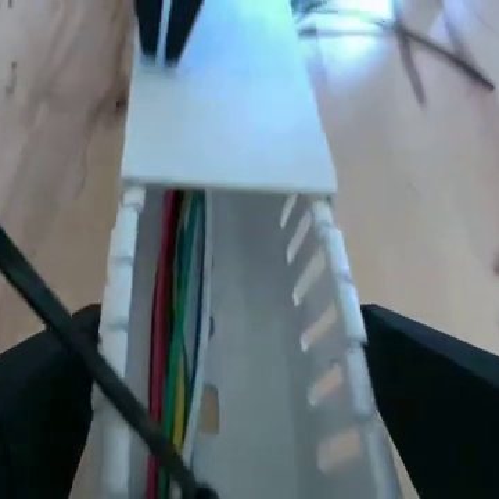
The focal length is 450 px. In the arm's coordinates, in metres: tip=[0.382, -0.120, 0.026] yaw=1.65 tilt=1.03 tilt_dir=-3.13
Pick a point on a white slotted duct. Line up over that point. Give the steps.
White slotted duct: at (266, 345)
Where the gripper would land: (214, 367)
Error right in the picture: about 0.016 m
Error up in the picture: about 0.007 m
Picture right, in the arm's axes = (cos(yaw), sin(yaw)) = (cos(1.65), sin(1.65)) = (-0.079, 0.997)
Picture up, in the arm's axes = (-sin(yaw), cos(yaw)) = (-0.997, -0.079)
Move = error right * picture right + error up * picture up = 0.016 * (-0.079, 0.997) + 0.007 * (-0.997, -0.079) = (-0.008, 0.015) m
Target = tip + move = (0.382, -0.120) + (-0.008, 0.015) = (0.374, -0.105) m
Distance to move = sqrt((-0.008)^2 + 0.015^2) = 0.017 m
Lined up to begin with (within 0.02 m)? 0.017 < 0.02, so yes
